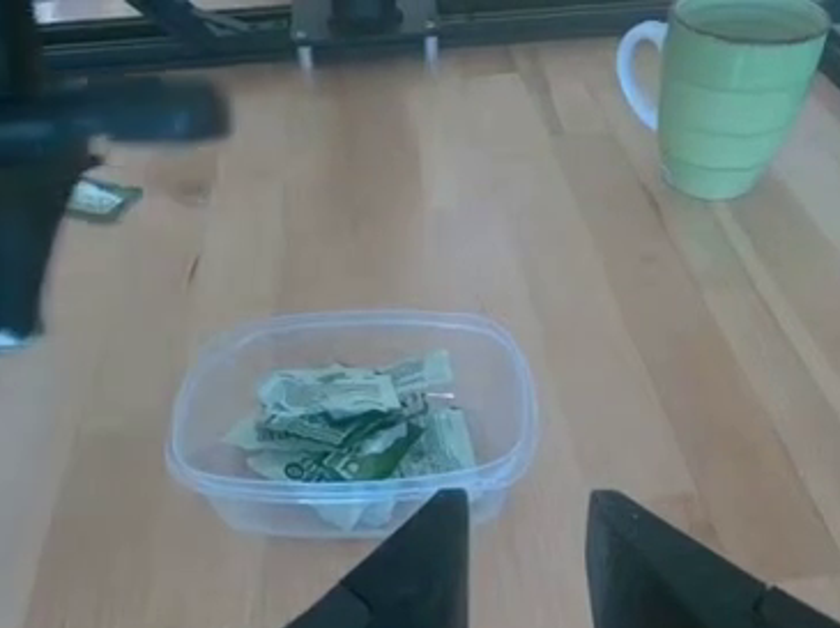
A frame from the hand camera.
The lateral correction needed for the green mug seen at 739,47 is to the right.
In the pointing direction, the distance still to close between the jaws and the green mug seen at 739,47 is 34.7 cm.
